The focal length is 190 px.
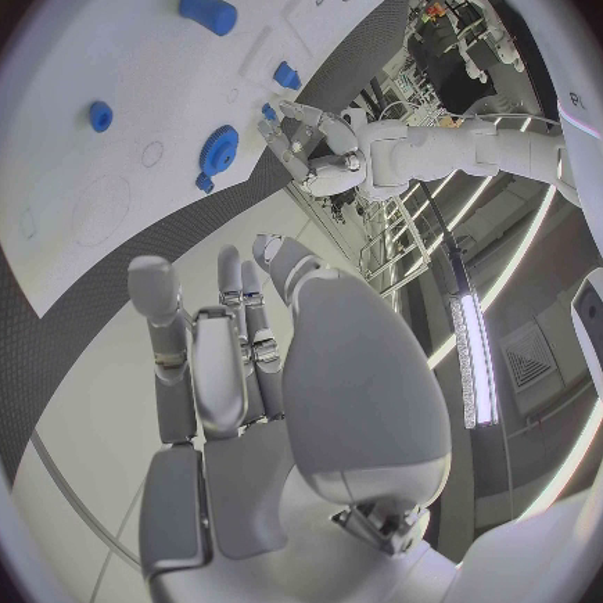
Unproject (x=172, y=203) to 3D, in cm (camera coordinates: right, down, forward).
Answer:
(-17.5, -10.9, 20.6)

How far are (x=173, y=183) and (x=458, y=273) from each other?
830mm

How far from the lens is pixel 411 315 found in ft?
7.110

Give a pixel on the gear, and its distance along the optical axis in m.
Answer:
[221,149], 0.196 m

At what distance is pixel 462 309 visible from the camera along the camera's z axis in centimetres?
51.6

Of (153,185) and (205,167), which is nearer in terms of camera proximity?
(153,185)

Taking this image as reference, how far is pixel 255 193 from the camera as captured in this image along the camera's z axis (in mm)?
501

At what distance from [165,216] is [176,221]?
0.037m

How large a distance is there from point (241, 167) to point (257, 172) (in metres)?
0.094

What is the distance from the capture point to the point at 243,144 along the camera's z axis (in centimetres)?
25.8

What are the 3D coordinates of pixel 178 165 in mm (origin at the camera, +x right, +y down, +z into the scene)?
(-143, -128, 168)

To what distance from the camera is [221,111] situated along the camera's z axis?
16.1 cm

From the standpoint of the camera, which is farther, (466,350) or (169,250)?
(466,350)

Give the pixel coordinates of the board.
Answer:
[86,60]

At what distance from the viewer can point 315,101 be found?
0.322 meters

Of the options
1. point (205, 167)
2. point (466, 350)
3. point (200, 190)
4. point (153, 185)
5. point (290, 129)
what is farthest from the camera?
point (466, 350)

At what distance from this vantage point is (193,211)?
276 millimetres

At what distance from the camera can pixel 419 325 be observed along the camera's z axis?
2.023 meters

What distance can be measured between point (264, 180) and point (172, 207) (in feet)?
1.067
